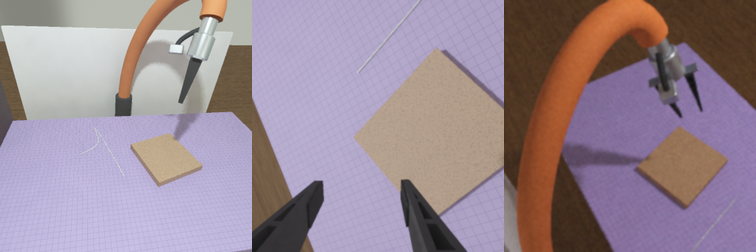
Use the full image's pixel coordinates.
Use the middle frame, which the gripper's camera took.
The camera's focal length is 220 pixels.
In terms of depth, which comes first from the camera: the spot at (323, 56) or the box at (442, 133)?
box at (442, 133)
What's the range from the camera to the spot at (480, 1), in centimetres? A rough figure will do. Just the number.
32
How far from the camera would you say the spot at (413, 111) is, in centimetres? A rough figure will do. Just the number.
34
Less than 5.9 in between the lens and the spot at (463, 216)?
No
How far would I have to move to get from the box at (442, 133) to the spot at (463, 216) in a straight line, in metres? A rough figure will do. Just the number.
0.14
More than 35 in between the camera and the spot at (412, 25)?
No
